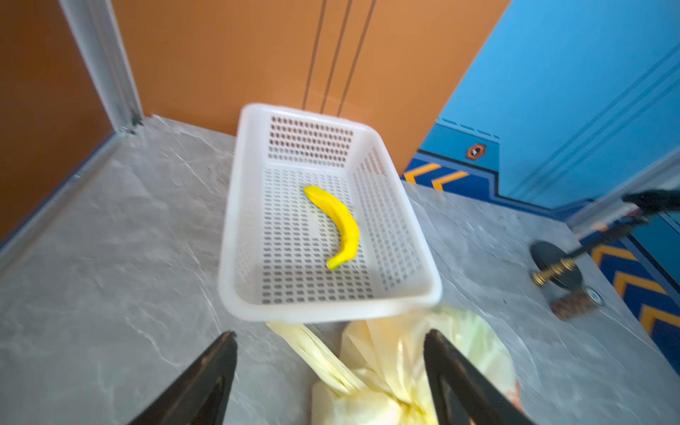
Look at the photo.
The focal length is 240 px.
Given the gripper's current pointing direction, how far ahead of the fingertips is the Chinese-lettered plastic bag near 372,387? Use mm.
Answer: Along the gripper's pointing direction, the Chinese-lettered plastic bag near 372,387 lies ahead of the fingertips by 73 millimetres.
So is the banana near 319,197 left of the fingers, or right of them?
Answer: From the hand's current position, the banana near 319,197 is to the left.
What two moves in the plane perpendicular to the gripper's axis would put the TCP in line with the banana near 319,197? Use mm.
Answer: In gripper coordinates, pointing the fingers straight at the banana near 319,197 calls for a shift of 24 millimetres left and 91 millimetres down.
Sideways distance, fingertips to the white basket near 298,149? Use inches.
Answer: Taken left-right from the claw, the white basket near 298,149 is located 2.8 inches left.
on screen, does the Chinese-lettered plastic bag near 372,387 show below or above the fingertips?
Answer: The Chinese-lettered plastic bag near 372,387 appears below the fingertips in the photo.
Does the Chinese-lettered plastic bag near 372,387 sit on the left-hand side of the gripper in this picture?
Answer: nope
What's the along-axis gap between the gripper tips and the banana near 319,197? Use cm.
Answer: In the pointing direction, the distance still to close between the jaws and the banana near 319,197 is 33.6 centimetres.
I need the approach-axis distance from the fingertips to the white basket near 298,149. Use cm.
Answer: In the pointing direction, the distance still to close between the jaws and the white basket near 298,149 is 42.5 centimetres.
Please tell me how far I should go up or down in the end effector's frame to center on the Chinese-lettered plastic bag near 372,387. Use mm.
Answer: The TCP, moving up or down in the gripper's own frame to center on the Chinese-lettered plastic bag near 372,387, needs to go 166 millimetres down.
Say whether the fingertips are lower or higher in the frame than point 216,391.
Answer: The fingertips are higher in the frame.
